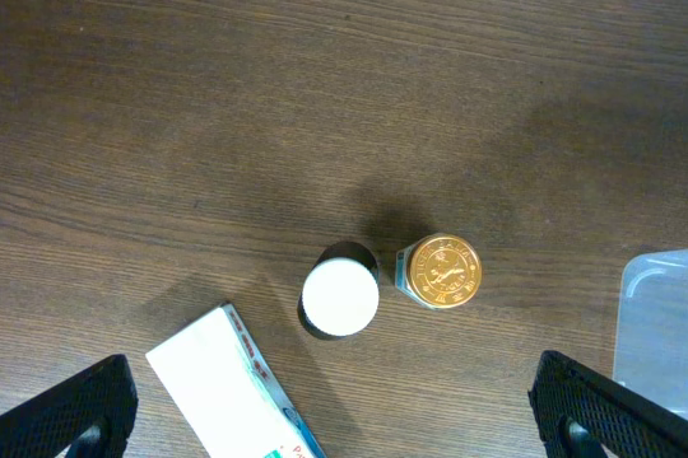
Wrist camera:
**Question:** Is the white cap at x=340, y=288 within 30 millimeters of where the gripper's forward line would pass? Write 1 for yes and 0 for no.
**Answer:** 1

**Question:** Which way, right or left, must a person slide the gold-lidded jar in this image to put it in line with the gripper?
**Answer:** left

